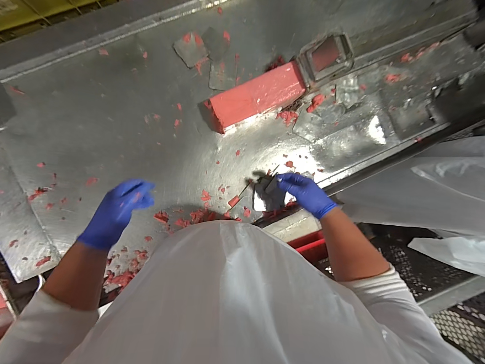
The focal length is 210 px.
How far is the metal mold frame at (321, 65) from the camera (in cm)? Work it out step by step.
Endpoints: (300, 73), (351, 45)
Physical size ≈ 14.6 cm
Size in the image = √((351 - 300)² + (73 - 45)²) = 58 px
Distance = focal length · physical size / size in the image = 210 · 14.6 / 58 = 52.9 cm
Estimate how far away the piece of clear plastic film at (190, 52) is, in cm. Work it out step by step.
Endpoints: (184, 35), (202, 62)
Physical size ≈ 9.7 cm
Size in the image = √((202 - 184)² + (62 - 35)²) = 32 px
Distance = focal length · physical size / size in the image = 210 · 9.7 / 32 = 63.7 cm
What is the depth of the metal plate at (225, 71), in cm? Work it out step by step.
Endpoints: (223, 58), (223, 91)
Physical size ≈ 10.3 cm
Size in the image = 91 - 58 = 33 px
Distance = focal length · physical size / size in the image = 210 · 10.3 / 33 = 65.5 cm
